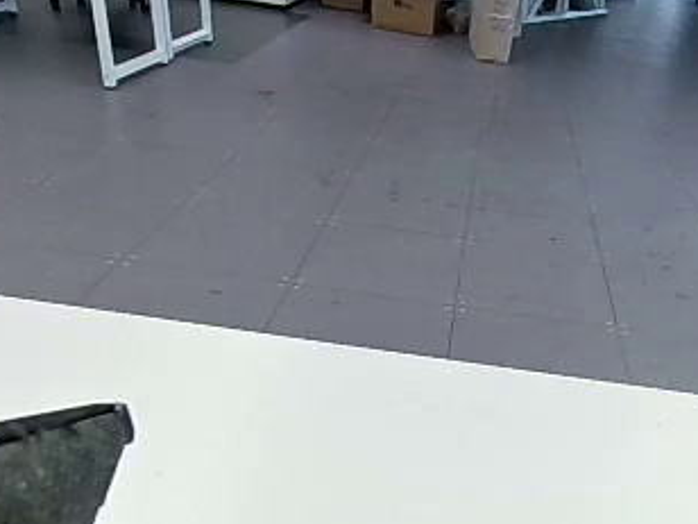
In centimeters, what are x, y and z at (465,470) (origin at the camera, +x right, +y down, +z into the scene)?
(6.4, 11.6, 36.8)

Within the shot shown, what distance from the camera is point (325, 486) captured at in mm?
357

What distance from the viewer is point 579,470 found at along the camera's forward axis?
0.367 m

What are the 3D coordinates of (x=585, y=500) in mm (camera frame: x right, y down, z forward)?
(128, 129, 347)

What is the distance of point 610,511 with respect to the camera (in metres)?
0.338

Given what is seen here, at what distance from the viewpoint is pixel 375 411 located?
16.21 inches

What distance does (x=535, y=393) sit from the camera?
16.96 inches

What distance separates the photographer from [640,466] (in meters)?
0.369

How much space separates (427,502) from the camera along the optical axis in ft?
1.137

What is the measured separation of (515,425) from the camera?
40.2 cm

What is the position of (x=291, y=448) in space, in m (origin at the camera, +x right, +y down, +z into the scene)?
(-0.033, 0.103, 0.382)

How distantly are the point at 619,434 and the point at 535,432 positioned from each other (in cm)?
5.4

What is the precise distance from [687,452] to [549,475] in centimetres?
9.6

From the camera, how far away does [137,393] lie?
1.393 ft
